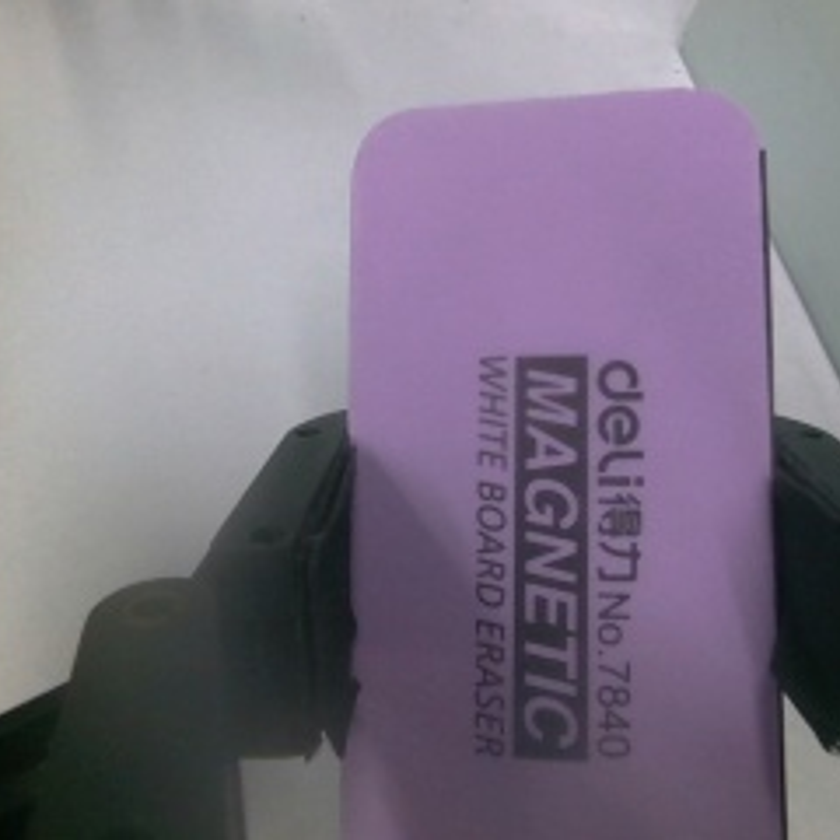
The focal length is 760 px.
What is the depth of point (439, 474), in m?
0.083
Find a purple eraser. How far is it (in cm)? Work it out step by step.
Position in the image: (568, 719)
Edge pixels: (358, 465), (768, 465)
Apparent span = 768 - 358 = 410 px
Real span ≈ 4.4 cm
Depth = focal length * real span / apparent span = 760 * 4.4 / 410 = 8.2 cm
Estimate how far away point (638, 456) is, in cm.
7.9
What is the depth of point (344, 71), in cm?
21.1
